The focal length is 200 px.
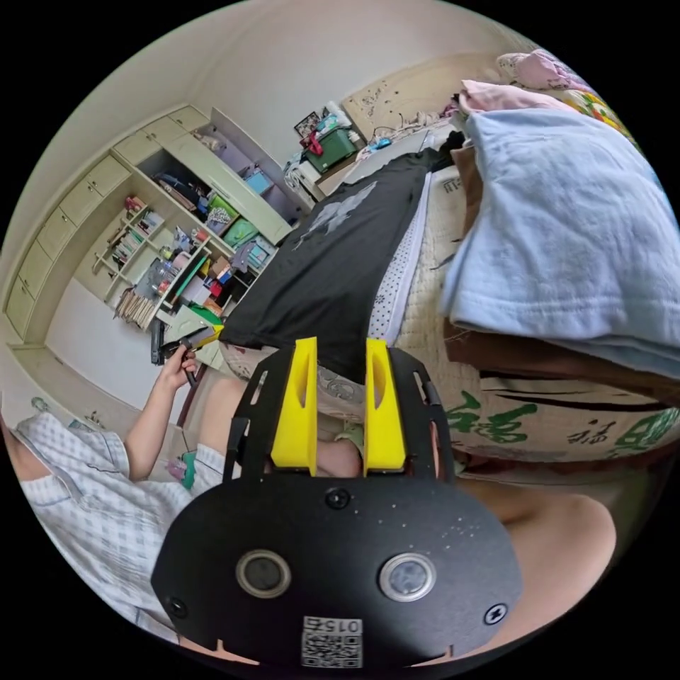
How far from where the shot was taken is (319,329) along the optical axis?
27.9 centimetres

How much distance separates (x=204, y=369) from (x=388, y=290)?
2939mm

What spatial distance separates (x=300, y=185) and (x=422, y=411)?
2.626m

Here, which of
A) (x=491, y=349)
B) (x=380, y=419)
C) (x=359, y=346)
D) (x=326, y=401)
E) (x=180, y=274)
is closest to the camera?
(x=380, y=419)

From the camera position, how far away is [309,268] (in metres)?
0.376

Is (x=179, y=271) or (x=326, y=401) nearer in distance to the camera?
(x=326, y=401)

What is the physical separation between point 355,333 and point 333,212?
1.653 feet

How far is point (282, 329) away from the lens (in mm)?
341

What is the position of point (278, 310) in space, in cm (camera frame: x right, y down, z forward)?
(-10.9, -6.0, 36.0)

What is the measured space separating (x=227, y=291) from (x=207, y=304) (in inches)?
14.39

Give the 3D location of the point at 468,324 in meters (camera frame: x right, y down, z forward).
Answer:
(0.090, -0.013, 0.117)

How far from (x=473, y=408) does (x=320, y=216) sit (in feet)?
2.395

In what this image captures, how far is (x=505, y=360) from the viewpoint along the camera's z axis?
11.3 cm

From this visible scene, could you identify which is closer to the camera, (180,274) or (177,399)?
(180,274)

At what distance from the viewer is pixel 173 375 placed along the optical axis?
1.253 ft

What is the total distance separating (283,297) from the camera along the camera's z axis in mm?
373

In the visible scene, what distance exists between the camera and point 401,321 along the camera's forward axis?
0.206 metres

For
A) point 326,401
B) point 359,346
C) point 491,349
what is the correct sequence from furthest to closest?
point 326,401 > point 359,346 > point 491,349

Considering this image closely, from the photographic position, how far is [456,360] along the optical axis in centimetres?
15.2

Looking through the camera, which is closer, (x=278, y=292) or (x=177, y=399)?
(x=278, y=292)

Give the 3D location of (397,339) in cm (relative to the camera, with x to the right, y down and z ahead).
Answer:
(6.7, -0.3, 21.1)

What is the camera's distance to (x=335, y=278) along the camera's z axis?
11.32 inches

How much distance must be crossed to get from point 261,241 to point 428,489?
9.847ft
